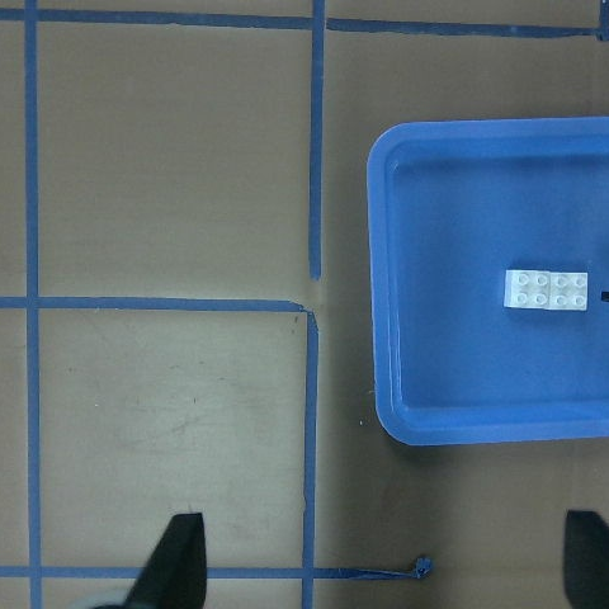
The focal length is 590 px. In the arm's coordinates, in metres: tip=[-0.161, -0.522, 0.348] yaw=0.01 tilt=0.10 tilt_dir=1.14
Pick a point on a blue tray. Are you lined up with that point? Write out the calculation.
Blue tray: pixel (475, 199)
Where the gripper would land: (342, 364)
Error right in the picture ~ 0.119 m
Error up in the picture ~ 0.142 m
Picture right, in the arm's axes = (cos(yaw), sin(yaw)) = (cos(0.01), sin(0.01)) = (1.000, 0.010)
Picture up, in the arm's axes = (-sin(yaw), cos(yaw)) = (-0.010, 1.000)
Move = error right * picture right + error up * picture up = 0.119 * (1.000, 0.010) + 0.142 * (-0.010, 1.000) = (0.118, 0.143) m
New position = tip + move = (-0.161, -0.522) + (0.118, 0.143) = (-0.043, -0.379) m
Distance to move = sqrt(0.118**2 + 0.143**2) = 0.185 m
Lined up (within 0.02 m)? 0.185 >= 0.02, so no
